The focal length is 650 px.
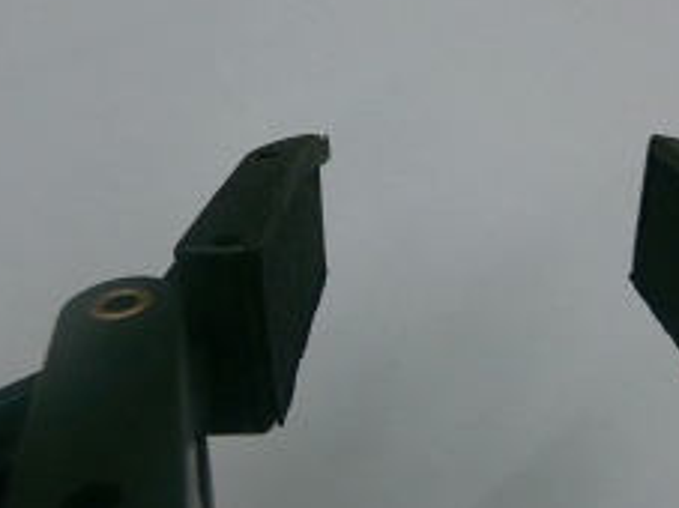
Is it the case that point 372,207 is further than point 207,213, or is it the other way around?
point 372,207

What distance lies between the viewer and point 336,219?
20.7cm

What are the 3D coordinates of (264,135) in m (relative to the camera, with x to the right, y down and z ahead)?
(-0.025, -0.041, 0.229)

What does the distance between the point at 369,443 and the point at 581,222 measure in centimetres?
9.6

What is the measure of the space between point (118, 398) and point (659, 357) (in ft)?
0.502

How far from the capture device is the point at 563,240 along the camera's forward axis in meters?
0.196

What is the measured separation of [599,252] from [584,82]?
0.267 ft

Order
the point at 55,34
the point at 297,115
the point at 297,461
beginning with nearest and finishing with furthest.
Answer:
the point at 297,461
the point at 297,115
the point at 55,34

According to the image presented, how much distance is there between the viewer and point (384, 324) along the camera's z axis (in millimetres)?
185

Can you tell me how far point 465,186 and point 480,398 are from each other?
0.073 meters

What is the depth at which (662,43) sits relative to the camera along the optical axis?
0.250 metres

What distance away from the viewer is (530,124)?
0.226 meters

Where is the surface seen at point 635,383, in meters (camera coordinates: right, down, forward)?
(0.080, 0.036, 0.168)

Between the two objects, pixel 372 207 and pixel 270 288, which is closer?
pixel 270 288

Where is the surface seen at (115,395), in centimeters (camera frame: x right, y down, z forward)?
(-2.1, 1.3, 6.6)

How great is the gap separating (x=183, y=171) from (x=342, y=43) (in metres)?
0.084

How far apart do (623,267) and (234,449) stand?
12.2 centimetres

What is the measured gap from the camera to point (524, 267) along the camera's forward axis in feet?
0.629

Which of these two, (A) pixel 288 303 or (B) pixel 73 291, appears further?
(B) pixel 73 291

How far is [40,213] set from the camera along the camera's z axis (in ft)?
0.709

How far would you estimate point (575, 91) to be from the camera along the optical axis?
235 millimetres

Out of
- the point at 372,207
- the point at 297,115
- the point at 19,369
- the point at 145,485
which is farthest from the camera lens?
the point at 297,115

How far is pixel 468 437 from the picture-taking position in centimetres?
16.5
